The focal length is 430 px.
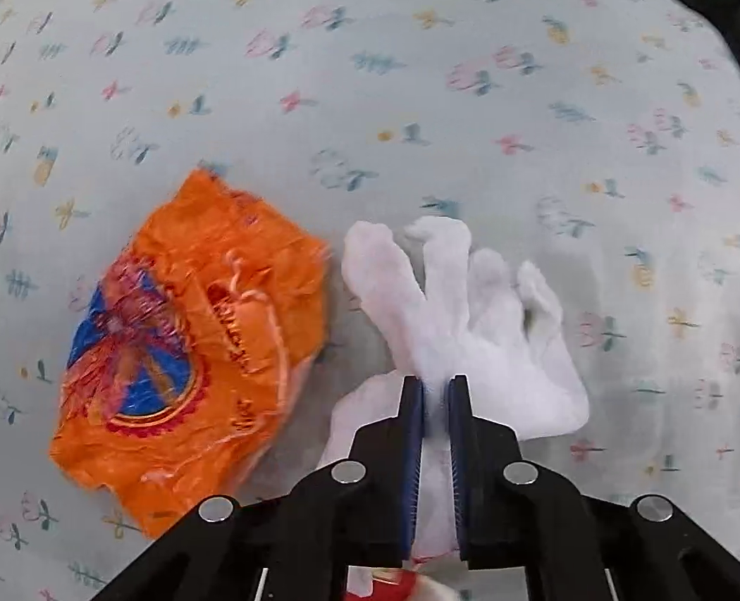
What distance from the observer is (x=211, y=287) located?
139mm

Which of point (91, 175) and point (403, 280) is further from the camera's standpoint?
point (91, 175)

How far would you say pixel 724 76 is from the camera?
0.20 metres

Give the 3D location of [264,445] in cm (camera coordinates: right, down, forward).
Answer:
(-3.8, 5.1, 14.5)

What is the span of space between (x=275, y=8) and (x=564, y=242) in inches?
7.24

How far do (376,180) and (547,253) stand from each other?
0.259 feet

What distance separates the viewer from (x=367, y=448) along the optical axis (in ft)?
0.30

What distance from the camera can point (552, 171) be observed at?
0.18 metres

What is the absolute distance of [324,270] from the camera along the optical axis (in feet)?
0.52

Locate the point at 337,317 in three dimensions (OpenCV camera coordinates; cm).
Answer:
(-1.2, 0.6, 16.5)

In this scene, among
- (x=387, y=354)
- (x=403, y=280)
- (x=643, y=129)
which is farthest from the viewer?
(x=643, y=129)

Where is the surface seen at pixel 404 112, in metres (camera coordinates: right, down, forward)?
(0.014, -0.082, 0.178)

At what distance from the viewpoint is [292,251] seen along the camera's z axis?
0.15 meters

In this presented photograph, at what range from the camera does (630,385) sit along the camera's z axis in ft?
0.55

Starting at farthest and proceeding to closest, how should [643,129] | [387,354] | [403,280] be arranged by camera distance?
[643,129], [387,354], [403,280]

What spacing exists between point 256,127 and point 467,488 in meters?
0.16

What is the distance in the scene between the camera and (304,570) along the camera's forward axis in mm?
55

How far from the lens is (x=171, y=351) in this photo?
0.475ft

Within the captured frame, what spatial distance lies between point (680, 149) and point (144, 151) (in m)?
0.28

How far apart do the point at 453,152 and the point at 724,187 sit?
0.17 metres

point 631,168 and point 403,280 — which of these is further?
point 631,168

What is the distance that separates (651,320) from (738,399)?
0.274 ft

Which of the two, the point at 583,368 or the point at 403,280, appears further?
the point at 583,368
